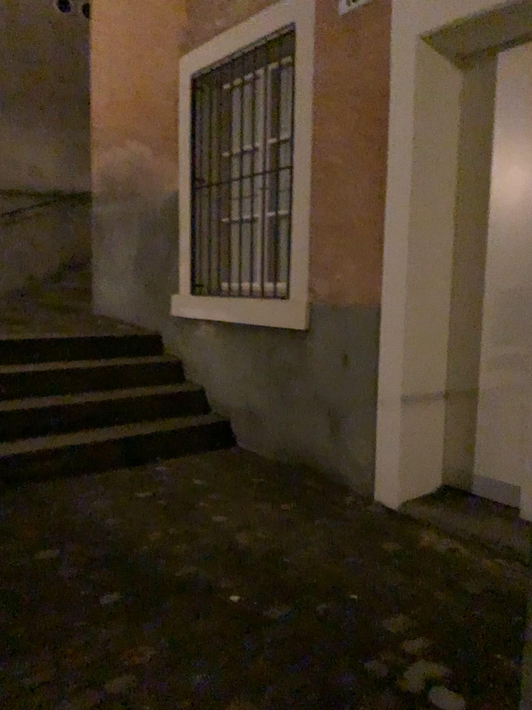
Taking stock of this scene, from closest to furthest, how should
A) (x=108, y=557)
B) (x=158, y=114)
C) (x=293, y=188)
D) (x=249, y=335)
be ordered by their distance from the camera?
(x=108, y=557) → (x=293, y=188) → (x=249, y=335) → (x=158, y=114)

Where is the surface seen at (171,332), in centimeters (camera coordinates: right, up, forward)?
(-66, 10, 423)

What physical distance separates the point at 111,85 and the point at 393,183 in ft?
9.55

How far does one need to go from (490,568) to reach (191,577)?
1065mm

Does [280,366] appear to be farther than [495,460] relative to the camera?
Yes

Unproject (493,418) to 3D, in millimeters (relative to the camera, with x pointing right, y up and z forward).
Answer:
(1024, -321, 2660)

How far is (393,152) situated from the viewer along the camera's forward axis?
101 inches

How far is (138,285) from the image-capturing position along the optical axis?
4520 millimetres

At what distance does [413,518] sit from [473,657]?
0.96 m

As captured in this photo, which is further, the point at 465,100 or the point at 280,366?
the point at 280,366

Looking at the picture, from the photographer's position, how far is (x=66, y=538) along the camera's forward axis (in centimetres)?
230

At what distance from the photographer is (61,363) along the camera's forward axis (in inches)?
148

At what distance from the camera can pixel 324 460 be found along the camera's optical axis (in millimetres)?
3072

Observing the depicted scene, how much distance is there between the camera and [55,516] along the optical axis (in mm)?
2494

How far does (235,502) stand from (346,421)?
0.66m

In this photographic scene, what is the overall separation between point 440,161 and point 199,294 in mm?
1941

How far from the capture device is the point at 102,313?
15.4 feet

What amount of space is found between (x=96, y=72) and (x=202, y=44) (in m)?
1.16

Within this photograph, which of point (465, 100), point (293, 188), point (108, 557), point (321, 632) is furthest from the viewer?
point (293, 188)

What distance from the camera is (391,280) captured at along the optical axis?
2.63 metres

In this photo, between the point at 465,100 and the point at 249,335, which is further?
the point at 249,335

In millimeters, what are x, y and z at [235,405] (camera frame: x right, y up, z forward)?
(-182, -357, 3676)

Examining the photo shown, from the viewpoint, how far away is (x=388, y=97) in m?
2.58
